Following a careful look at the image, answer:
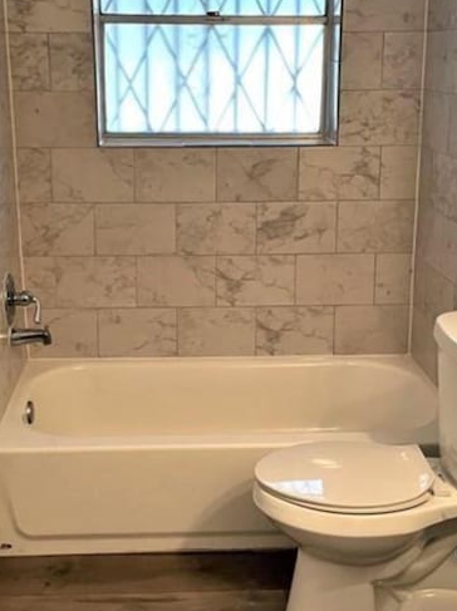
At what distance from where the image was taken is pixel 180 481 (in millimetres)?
2570

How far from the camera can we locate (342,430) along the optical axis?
3.18m

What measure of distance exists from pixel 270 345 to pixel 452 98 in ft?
3.74

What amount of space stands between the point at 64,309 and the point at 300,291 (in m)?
0.89

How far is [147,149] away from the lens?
9.78 feet

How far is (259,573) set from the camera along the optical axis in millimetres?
2542

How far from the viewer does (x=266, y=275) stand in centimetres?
316

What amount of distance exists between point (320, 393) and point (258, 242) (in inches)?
24.6

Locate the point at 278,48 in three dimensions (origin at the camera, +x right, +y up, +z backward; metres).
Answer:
(0.18, 0.95, -3.05)

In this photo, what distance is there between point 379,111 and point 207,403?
1.26 meters

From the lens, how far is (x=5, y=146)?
2817 mm

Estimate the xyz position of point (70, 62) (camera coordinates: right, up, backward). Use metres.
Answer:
(-0.56, 0.86, -2.88)

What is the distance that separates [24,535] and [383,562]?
1086mm

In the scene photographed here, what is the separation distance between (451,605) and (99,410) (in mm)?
1409

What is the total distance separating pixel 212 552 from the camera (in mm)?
2641

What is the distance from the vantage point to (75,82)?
2.90m

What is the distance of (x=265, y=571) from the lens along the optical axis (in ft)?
8.38

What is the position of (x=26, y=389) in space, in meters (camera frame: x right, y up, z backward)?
(-0.71, -0.29, -2.96)
